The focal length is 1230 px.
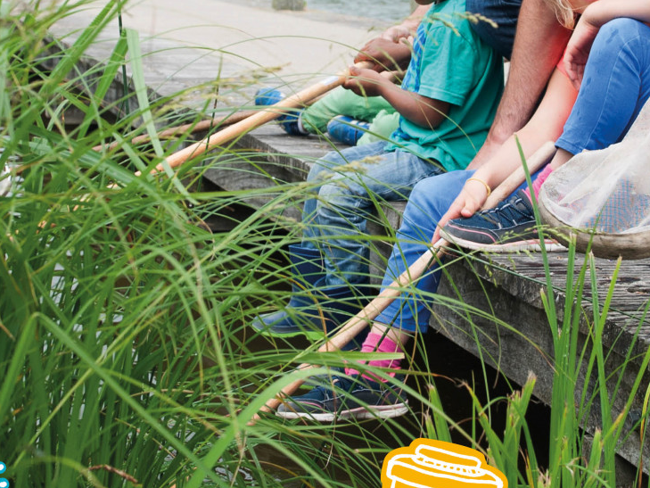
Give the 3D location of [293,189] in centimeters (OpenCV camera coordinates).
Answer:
(-4, -6, 146)

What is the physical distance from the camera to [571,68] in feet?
9.03

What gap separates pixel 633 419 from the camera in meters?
2.11

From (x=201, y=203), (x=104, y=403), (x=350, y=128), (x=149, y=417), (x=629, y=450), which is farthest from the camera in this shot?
(x=350, y=128)

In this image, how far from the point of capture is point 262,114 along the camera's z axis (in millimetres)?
1796

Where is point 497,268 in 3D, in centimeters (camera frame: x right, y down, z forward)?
(33, 5, 241)

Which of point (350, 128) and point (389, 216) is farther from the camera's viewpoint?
point (350, 128)

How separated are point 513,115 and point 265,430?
1683mm

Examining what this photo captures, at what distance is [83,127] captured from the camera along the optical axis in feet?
4.06

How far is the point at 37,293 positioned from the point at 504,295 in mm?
1534

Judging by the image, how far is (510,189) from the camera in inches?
98.0

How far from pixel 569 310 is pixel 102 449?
55cm

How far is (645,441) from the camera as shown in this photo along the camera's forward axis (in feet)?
7.03

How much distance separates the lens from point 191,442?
136 cm

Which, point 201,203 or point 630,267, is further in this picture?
point 630,267

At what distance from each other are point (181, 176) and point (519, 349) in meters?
1.20

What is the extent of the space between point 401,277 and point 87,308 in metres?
1.11

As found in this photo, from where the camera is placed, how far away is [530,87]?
9.62 ft

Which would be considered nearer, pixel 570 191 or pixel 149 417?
pixel 149 417

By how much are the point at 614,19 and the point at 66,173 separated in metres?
1.76

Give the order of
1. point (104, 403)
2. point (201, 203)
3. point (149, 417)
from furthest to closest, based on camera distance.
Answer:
point (201, 203), point (104, 403), point (149, 417)

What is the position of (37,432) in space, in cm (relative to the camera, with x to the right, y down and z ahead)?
(-25, 16, 106)

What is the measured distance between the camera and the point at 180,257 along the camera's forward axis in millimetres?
1369
